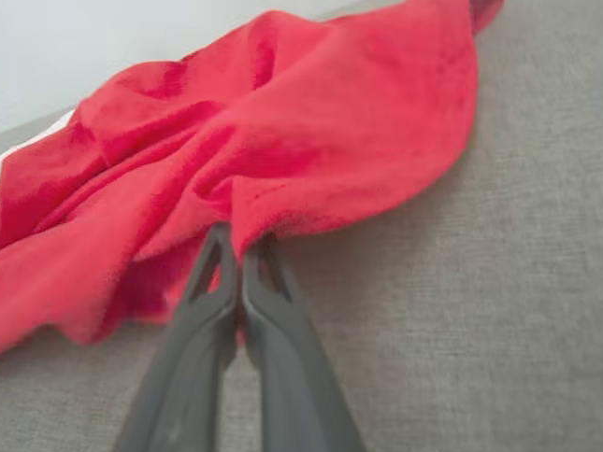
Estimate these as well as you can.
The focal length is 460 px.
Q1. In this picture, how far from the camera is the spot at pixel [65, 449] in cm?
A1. 16.7

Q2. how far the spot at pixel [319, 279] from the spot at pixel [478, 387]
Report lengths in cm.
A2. 6.3

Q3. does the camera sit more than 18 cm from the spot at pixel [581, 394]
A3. No.

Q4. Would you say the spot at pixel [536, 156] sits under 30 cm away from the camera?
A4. Yes.

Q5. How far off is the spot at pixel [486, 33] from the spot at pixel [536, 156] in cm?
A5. 9.5

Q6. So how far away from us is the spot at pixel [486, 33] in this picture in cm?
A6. 22.7

